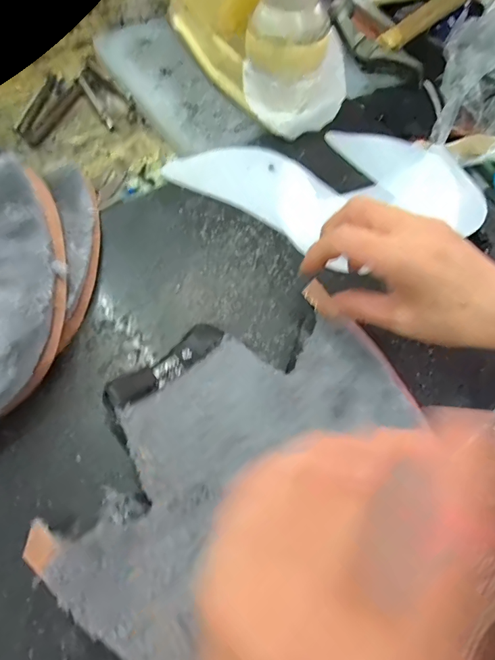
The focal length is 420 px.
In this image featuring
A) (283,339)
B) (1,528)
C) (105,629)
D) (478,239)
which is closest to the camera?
(105,629)

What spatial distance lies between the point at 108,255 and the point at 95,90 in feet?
0.78

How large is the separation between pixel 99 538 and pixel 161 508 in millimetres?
34

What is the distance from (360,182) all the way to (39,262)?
280 mm

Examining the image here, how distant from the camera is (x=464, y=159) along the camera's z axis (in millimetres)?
427

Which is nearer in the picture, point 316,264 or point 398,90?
point 316,264

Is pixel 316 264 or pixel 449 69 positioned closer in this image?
pixel 316 264

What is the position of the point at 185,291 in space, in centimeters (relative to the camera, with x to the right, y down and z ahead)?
(-4.7, -2.9, 31.4)

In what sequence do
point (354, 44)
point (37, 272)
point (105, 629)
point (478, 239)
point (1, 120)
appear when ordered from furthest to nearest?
point (354, 44) → point (1, 120) → point (478, 239) → point (37, 272) → point (105, 629)

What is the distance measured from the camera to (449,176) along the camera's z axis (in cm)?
39.6

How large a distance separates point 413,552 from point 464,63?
1.564ft

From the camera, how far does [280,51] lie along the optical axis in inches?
13.60

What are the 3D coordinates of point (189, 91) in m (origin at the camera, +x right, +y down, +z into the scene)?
(-0.057, -0.236, 0.413)

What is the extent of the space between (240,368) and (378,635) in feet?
0.61

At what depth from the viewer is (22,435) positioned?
25.4 cm

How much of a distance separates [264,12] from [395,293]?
27.1cm

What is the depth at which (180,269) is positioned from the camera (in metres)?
0.32

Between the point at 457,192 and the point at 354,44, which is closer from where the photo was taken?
the point at 457,192

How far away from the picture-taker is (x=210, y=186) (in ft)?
1.17

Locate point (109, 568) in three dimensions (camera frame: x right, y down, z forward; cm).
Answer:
(-6.9, 12.0, 21.1)

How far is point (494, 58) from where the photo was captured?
41.2 cm

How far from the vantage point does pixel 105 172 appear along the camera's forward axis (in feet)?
1.29

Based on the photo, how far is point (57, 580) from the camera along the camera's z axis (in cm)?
20.4
